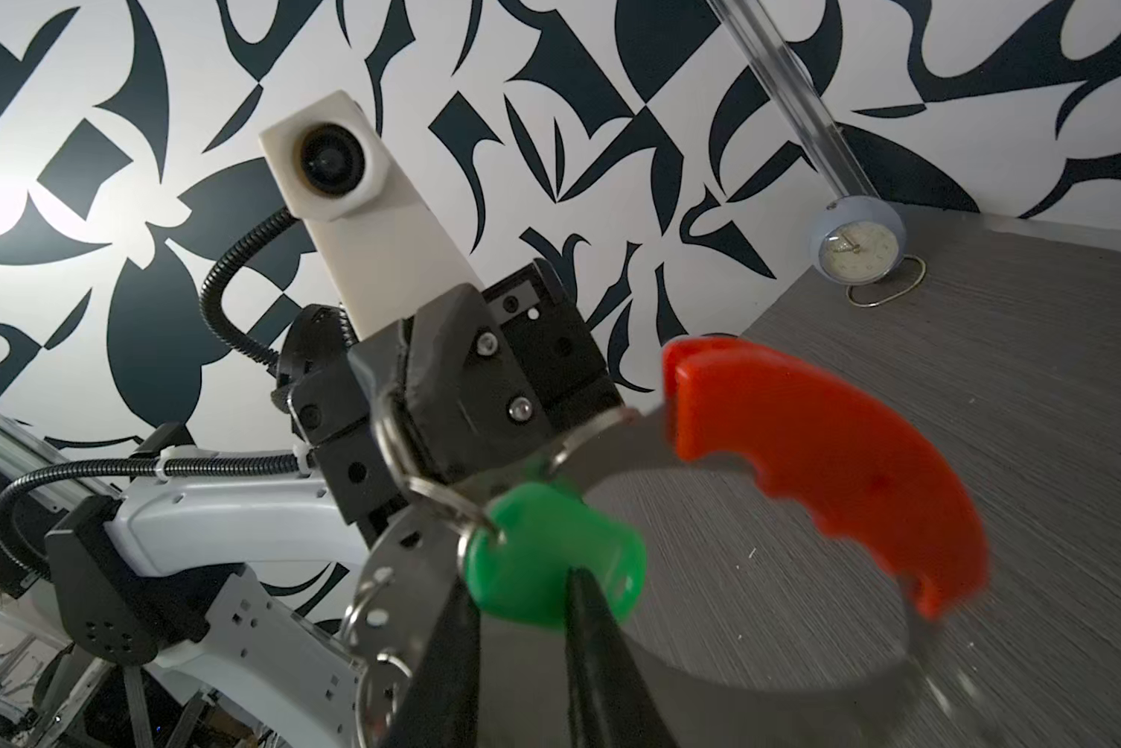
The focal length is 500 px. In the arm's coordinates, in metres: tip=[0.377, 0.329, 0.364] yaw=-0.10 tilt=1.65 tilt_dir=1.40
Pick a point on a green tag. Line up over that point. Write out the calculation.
Green tag: at (559, 535)
Going straight down, the gripper lands at: (524, 593)
Error right in the picture: about 0.014 m
Error up in the picture: about -0.003 m
Picture right, in the arm's axes = (cos(yaw), sin(yaw)) = (cos(-0.10), sin(-0.10)) = (0.995, -0.100)
Picture up, in the arm's axes = (-sin(yaw), cos(yaw)) = (0.100, 0.995)
Move = error right * picture right + error up * picture up = 0.014 * (0.995, -0.100) + (-0.003) * (0.100, 0.995) = (0.014, -0.004) m
New position = tip + move = (0.377, 0.329) + (0.014, -0.004) = (0.391, 0.325) m
Length of the move = sqrt(0.014^2 + (-0.004)^2) = 0.015 m
Lined up already (within 0.02 m)? 0.015 < 0.02, so yes
